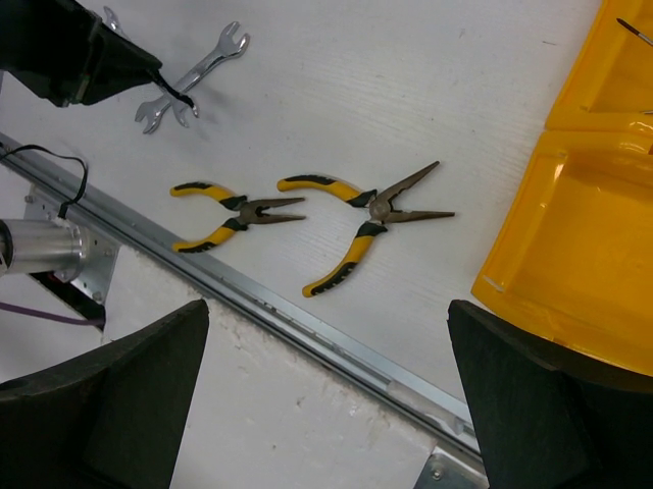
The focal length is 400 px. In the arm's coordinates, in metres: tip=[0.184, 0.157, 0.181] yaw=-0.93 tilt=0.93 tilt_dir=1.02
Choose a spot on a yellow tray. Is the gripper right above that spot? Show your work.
Yellow tray: at (565, 274)
Spot straight below the gripper: (436, 273)
Error right in the picture ≈ 0.090 m
Error up in the picture ≈ 0.002 m
Picture right, in the arm's axes = (cos(yaw), sin(yaw)) = (cos(-0.93), sin(-0.93)) = (0.598, -0.802)
Picture up, in the arm's axes = (-sin(yaw), cos(yaw)) = (0.802, 0.598)
Move = error right × picture right + error up × picture up = 0.090 × (0.598, -0.802) + 0.002 × (0.802, 0.598) = (0.055, -0.071) m
Goal = tip + move = (0.184, 0.157) + (0.055, -0.071) = (0.239, 0.086) m
Length of the move = √(0.055² + (-0.071)²) = 0.090 m
Lined up (within 0.02 m)? 0.090 ≥ 0.02, so no
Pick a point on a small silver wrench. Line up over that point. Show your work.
Small silver wrench: at (228, 50)
Spot straight below the gripper: (436, 273)
Error right in the picture ≈ -0.203 m
Error up in the picture ≈ 0.223 m
Picture right, in the arm's axes = (cos(yaw), sin(yaw)) = (cos(-0.93), sin(-0.93)) = (0.598, -0.802)
Picture up, in the arm's axes = (-sin(yaw), cos(yaw)) = (0.802, 0.598)
Move = error right × picture right + error up × picture up = -0.203 × (0.598, -0.802) + 0.223 × (0.802, 0.598) = (0.057, 0.296) m
Goal = tip + move = (0.184, 0.157) + (0.057, 0.296) = (0.241, 0.453) m
Length of the move = √(0.057² + 0.296²) = 0.301 m
Lined up already (within 0.02 m)? 0.301 ≥ 0.02, so no
